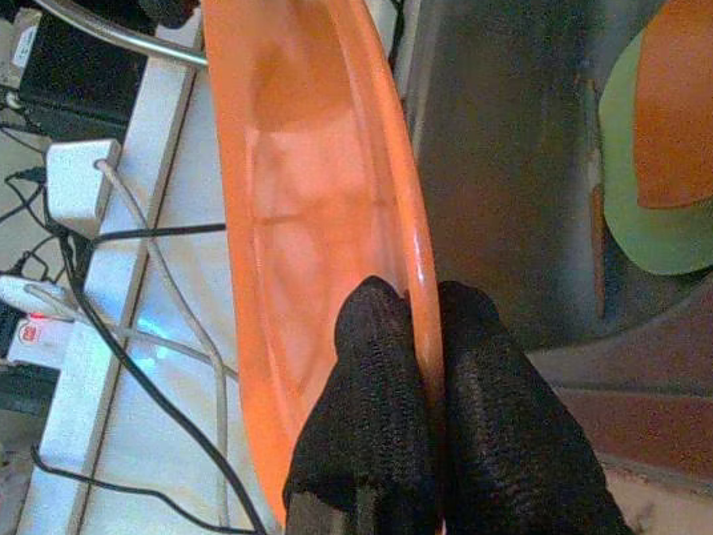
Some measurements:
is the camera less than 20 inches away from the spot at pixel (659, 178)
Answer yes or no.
yes
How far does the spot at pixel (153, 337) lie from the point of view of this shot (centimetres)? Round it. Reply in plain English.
The spot at pixel (153, 337) has a depth from the camera of 46 centimetres.
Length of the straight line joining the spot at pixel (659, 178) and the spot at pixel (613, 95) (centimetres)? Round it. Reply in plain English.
The estimated distance from the spot at pixel (613, 95) to the spot at pixel (659, 178) is 16 centimetres.
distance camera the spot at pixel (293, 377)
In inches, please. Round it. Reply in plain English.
The spot at pixel (293, 377) has a depth from the camera of 8 inches.
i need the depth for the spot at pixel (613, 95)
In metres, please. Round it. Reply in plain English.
The distance from the camera to the spot at pixel (613, 95) is 0.43 metres.
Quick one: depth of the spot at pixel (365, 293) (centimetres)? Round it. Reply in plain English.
The spot at pixel (365, 293) is at a depth of 9 centimetres.
